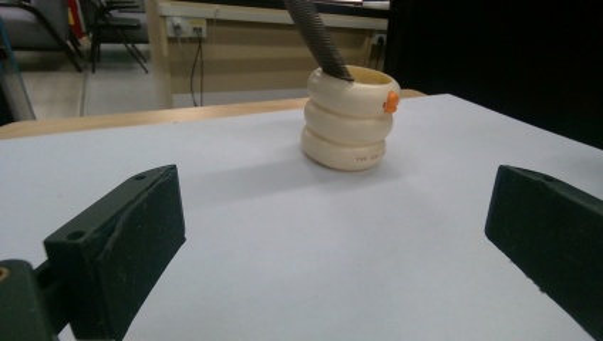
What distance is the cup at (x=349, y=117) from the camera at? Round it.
13 in

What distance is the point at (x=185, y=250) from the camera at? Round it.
9 in

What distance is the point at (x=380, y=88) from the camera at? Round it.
12 in

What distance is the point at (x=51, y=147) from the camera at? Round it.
13 in

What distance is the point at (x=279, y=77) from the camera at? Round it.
69 in

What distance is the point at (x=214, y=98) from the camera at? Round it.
65 in

